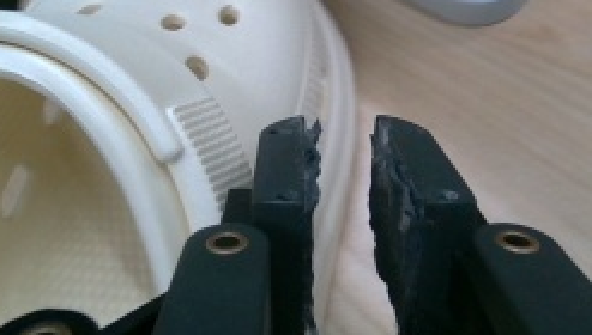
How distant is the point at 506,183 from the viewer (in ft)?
0.56

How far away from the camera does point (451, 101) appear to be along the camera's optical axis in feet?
0.61

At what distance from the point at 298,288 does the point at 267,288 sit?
0.01m

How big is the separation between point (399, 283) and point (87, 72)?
6.4cm

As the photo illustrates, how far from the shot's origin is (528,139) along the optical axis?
0.574 ft

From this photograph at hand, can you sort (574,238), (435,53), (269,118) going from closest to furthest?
(269,118)
(574,238)
(435,53)

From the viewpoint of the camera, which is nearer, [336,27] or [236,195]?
[236,195]

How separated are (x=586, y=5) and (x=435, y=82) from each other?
0.07 meters

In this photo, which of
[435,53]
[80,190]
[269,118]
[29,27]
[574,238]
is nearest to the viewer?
[29,27]

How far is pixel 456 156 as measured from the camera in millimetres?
177

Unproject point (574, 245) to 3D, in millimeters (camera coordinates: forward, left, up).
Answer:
(157, -83, -23)

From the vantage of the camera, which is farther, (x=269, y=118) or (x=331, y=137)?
(x=331, y=137)

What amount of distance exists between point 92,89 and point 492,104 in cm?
14.1

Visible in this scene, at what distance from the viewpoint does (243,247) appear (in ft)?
0.23

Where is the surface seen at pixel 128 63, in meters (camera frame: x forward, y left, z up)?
(0.094, 0.030, 0.019)

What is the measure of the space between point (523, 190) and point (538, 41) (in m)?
0.06

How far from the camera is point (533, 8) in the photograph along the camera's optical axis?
20.0 cm

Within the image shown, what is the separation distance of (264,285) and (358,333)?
10.1 centimetres

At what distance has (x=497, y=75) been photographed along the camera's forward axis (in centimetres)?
18.8

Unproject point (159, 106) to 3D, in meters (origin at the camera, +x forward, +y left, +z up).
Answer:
(0.092, 0.024, 0.011)

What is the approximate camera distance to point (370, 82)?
196 millimetres

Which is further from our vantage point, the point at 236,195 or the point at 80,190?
the point at 80,190

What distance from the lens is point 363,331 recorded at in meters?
0.16
